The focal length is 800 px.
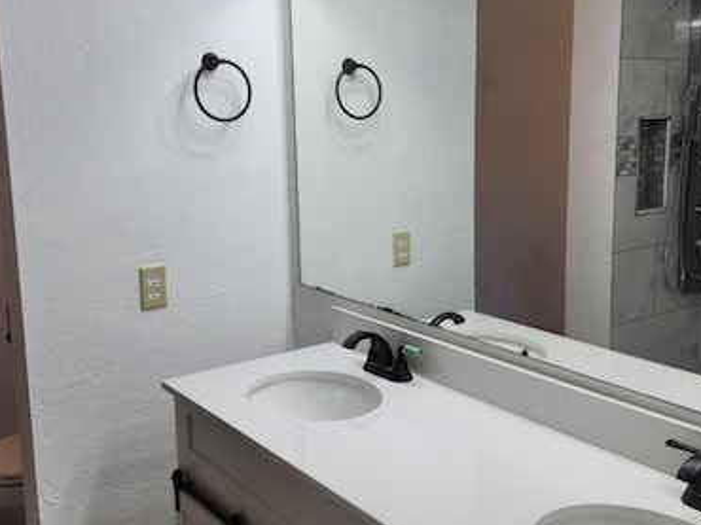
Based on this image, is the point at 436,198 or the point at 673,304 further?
the point at 436,198

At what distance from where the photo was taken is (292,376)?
6.51ft

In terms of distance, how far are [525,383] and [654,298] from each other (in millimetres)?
316

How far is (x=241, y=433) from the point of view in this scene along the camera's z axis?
162 cm

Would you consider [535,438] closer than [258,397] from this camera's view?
Yes

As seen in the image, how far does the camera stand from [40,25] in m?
1.94

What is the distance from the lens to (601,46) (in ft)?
5.15

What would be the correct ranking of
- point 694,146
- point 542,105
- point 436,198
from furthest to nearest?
point 436,198 → point 542,105 → point 694,146

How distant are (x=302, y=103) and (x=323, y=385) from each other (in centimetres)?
83

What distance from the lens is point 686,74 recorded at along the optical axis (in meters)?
1.41

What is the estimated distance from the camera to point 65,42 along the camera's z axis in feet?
6.49

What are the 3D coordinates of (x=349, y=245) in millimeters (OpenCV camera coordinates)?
(0, -50, 2298)

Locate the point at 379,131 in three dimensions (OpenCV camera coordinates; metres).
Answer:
(0.08, -0.37, 2.23)

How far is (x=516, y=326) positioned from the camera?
1.80 m

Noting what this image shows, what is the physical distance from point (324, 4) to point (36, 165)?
2.86 ft

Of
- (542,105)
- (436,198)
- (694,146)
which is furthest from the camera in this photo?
(436,198)

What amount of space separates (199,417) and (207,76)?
923 mm

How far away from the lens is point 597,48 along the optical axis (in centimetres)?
158

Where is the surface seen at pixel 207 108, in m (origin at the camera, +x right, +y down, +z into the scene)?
(-0.39, -0.42, 2.21)

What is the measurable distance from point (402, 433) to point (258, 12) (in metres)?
1.29

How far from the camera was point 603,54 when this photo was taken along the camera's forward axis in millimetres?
1567

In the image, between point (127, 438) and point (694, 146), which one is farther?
point (127, 438)

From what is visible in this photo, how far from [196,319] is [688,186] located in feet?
4.57
